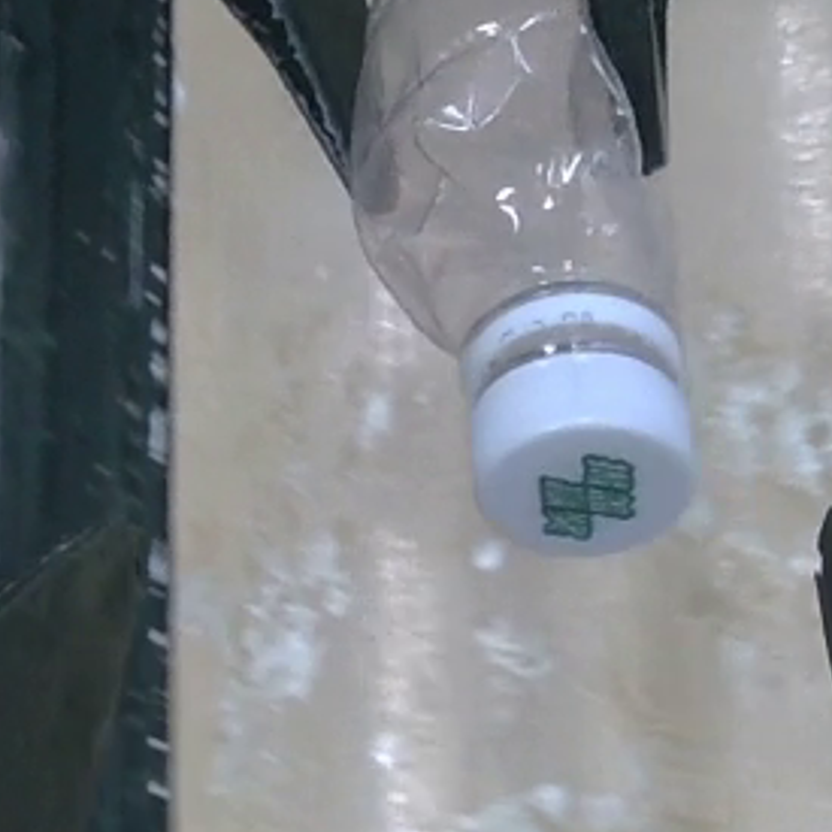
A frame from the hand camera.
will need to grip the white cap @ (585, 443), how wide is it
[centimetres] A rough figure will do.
My estimate is 3 centimetres.
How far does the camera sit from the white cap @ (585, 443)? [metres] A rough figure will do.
That's 0.15 metres.
